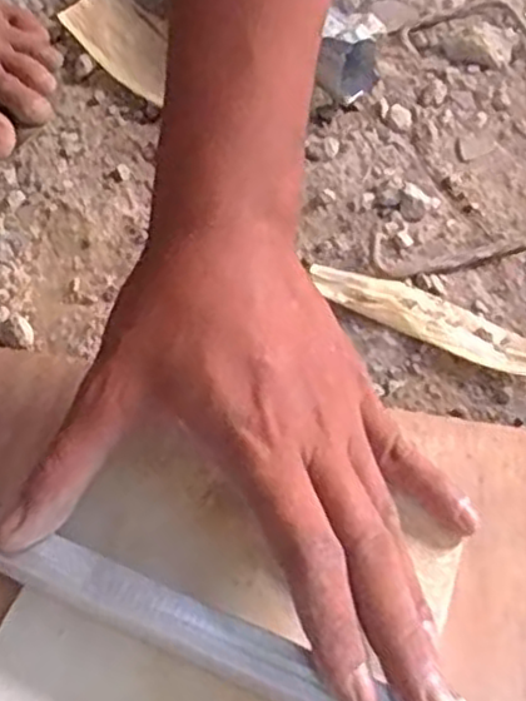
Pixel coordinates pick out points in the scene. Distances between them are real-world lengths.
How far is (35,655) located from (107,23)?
36.6 centimetres

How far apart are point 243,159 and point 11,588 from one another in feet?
0.594

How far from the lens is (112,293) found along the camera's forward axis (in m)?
0.419

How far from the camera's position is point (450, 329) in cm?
38.6

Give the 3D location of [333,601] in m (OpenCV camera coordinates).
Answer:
(0.021, 0.076, 0.264)

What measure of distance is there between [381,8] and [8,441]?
34.1cm

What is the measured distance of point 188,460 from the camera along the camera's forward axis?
33.9 cm

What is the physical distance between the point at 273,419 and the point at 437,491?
0.080 meters

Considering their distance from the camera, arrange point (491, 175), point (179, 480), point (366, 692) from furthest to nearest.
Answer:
point (491, 175) → point (179, 480) → point (366, 692)

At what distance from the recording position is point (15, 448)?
344 millimetres

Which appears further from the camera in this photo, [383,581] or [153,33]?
[153,33]

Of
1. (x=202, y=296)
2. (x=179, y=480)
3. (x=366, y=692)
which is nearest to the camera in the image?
(x=366, y=692)

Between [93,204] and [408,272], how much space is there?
0.562 feet

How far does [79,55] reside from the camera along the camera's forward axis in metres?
0.493

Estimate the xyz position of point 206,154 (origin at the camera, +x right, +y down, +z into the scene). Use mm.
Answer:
(-20, -70, 291)

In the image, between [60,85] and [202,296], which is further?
[60,85]

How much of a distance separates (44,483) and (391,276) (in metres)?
0.199

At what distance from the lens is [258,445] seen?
27.5cm

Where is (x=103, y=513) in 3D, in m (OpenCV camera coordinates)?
(-0.062, 0.062, 0.327)

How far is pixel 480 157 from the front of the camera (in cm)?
44.7

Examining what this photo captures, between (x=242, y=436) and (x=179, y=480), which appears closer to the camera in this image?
(x=242, y=436)

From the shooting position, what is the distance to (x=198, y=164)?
0.292m

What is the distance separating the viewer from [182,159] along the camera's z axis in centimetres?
29.7
